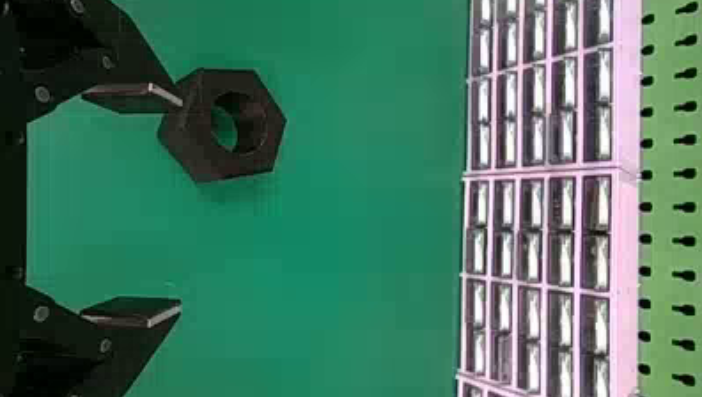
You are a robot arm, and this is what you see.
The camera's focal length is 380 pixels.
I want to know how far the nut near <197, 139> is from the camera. ~0.284 metres.
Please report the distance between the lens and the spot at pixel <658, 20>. ~0.599 metres.
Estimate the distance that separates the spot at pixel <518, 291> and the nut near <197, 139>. ~0.498 metres.
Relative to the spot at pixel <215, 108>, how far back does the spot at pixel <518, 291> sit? ~0.224 metres.
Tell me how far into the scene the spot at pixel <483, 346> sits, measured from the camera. ~0.601 metres.
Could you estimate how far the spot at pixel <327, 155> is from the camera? ~0.438 metres.
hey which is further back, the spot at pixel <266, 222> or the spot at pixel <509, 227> The spot at pixel <509, 227>.
